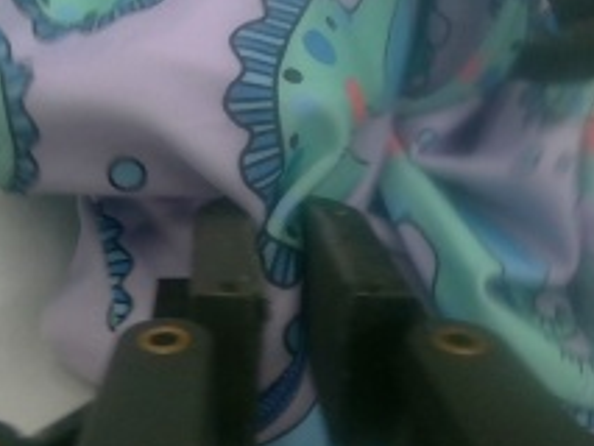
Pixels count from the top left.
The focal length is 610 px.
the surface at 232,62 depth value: 9 centimetres
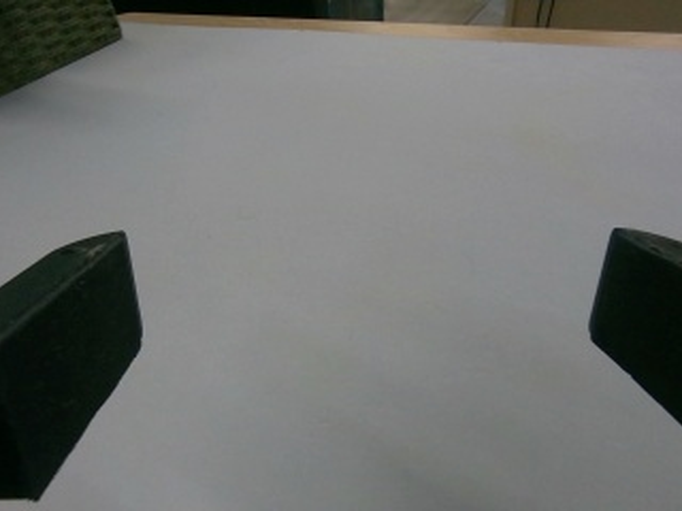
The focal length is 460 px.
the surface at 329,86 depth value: 37 centimetres
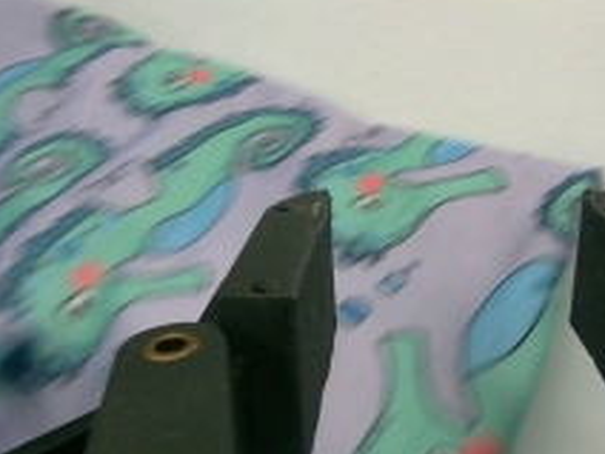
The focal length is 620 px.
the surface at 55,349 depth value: 19 centimetres
